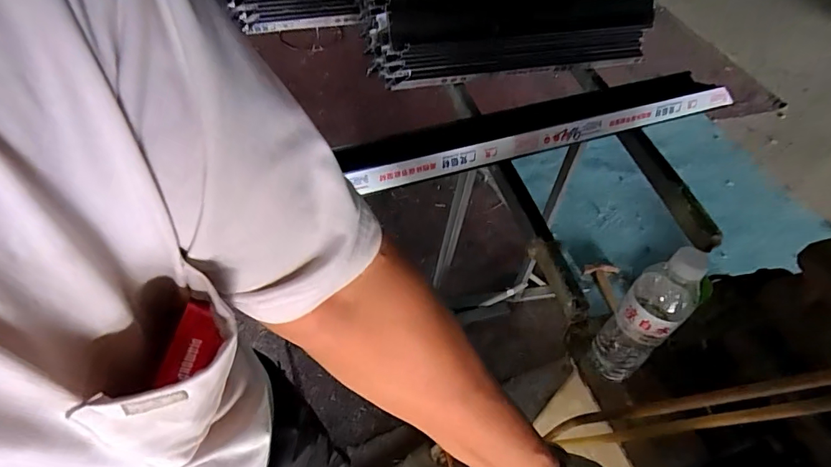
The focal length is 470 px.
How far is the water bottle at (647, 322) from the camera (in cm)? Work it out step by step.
Opposite edges: (705, 252), (598, 372)
Physical size ≈ 18.3 cm
Apparent size = √((705 − 598)² + (372 − 252)²) = 161 px
Distance from the camera = focal length × physical size / apparent size = 470 × 18.3 / 161 = 53.4 cm
